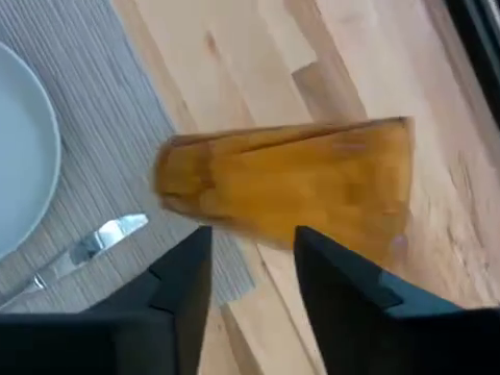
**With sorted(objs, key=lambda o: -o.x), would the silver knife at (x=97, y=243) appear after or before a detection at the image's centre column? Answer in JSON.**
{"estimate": "after"}

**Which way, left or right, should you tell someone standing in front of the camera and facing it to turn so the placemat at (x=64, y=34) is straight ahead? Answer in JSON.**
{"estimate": "right"}

